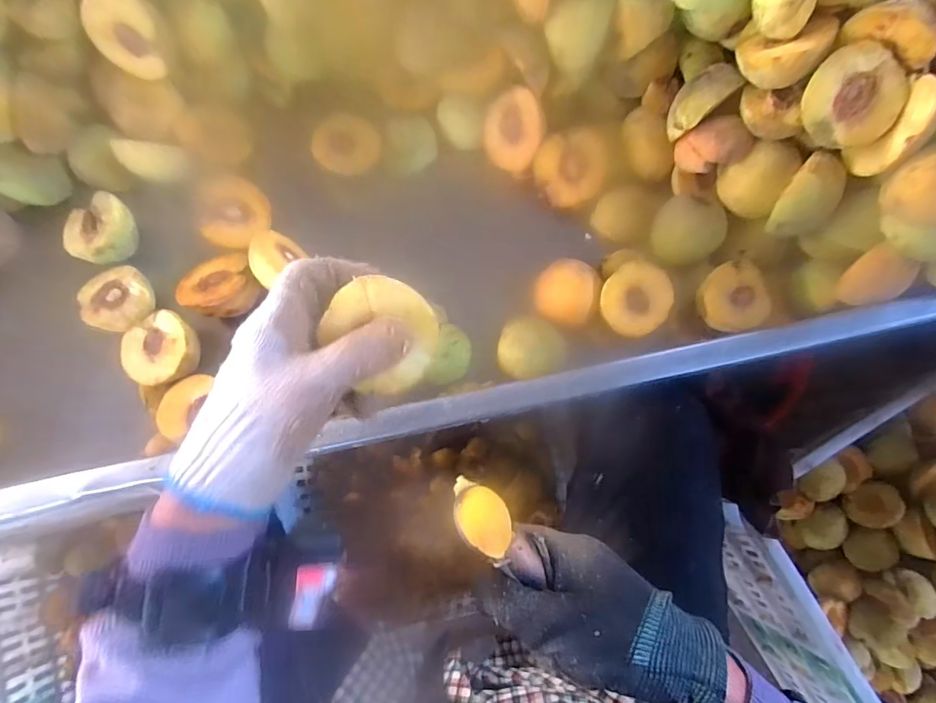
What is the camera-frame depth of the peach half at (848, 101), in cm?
33.2
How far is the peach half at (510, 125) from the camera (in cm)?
42.9
